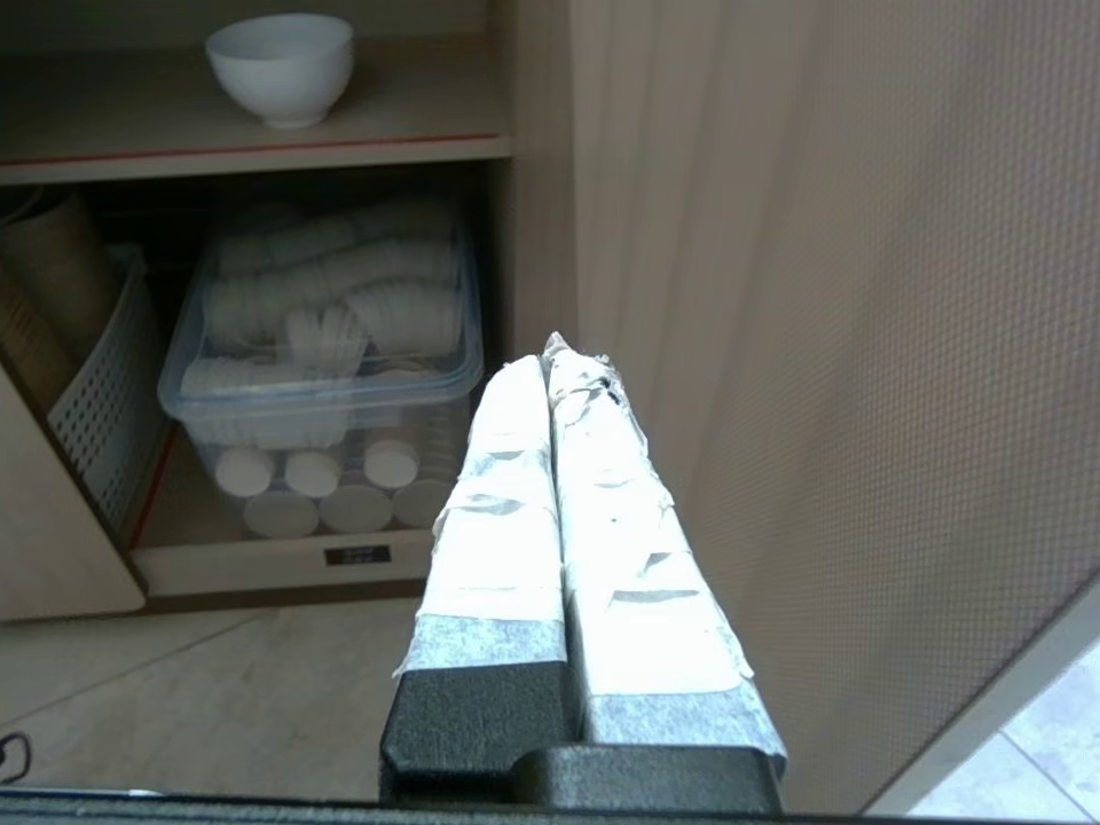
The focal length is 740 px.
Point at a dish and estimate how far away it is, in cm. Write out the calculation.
Location: (282, 64)
Edge pixels: (213, 71), (353, 71)
Span in pixels = 353 − 213 = 140 px
Actual span ≈ 10.6 cm
Depth = focal length × actual span / span in pixels = 740 × 10.6 / 140 = 56.0 cm
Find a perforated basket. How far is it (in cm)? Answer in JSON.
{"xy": [107, 400], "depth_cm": 78.5}
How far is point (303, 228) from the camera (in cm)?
87.9
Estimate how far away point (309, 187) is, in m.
0.965
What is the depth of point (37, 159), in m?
0.574
